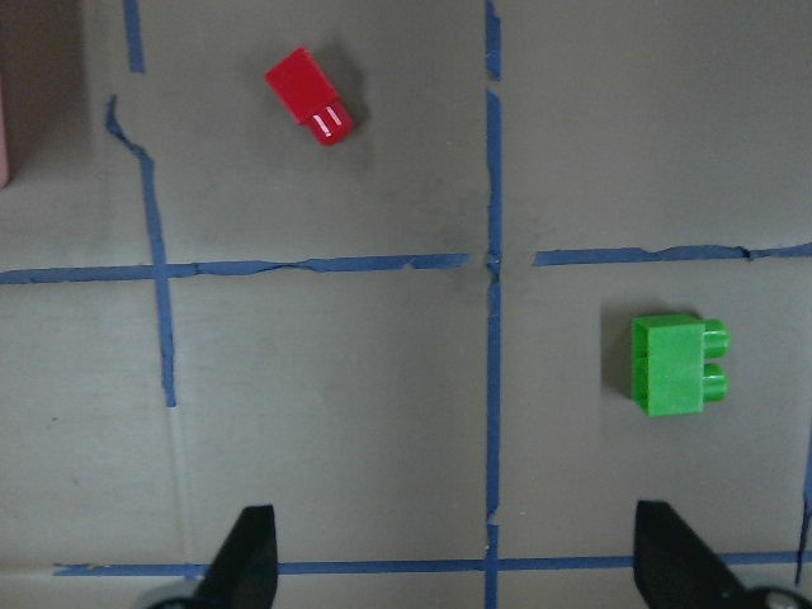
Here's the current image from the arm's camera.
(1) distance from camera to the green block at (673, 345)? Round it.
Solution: ~0.39 m.
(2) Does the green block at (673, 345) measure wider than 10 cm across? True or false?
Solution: False.
